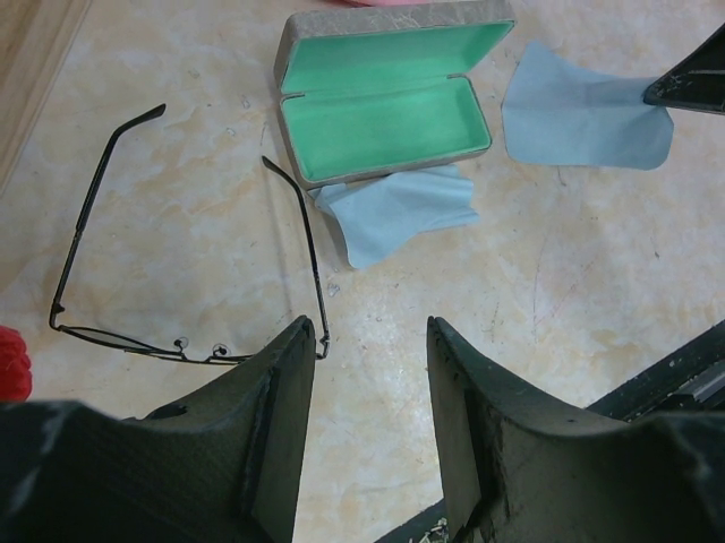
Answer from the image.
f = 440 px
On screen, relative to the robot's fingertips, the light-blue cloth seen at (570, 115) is higher.
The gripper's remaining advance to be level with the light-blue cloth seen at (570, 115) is 287 millimetres.
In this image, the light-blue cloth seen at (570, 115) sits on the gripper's right.
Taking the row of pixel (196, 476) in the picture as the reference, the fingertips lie above it.
